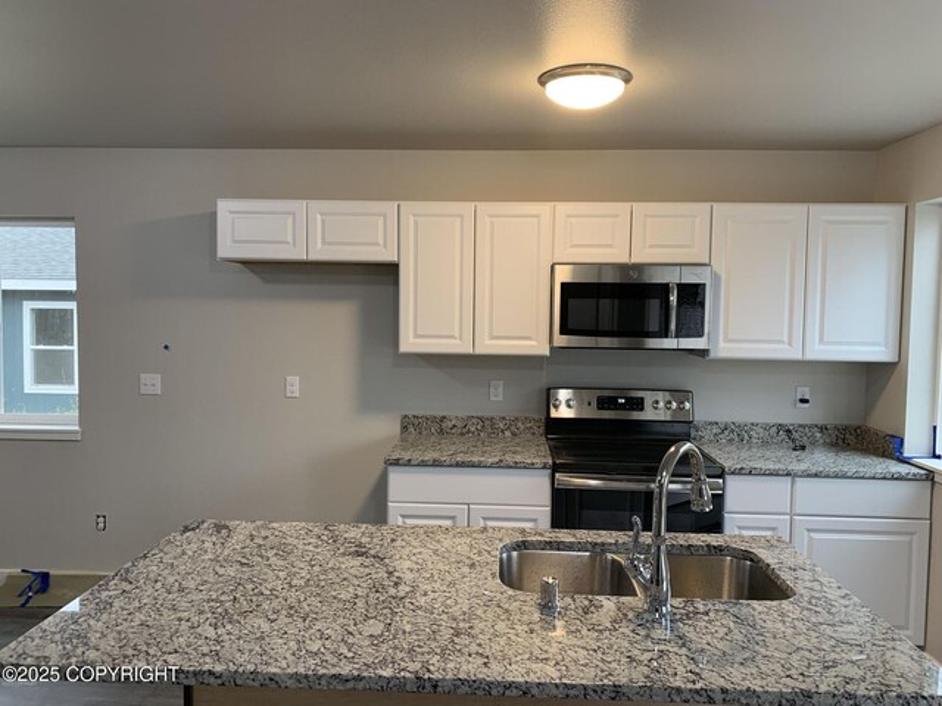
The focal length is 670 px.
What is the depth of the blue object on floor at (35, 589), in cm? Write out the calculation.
Edges: (24, 569), (24, 607)
Physical size: about 20.5 cm
Apparent size = 607 - 569 = 38 px
Depth = focal length * physical size / apparent size = 670 * 20.5 / 38 = 361.4 cm
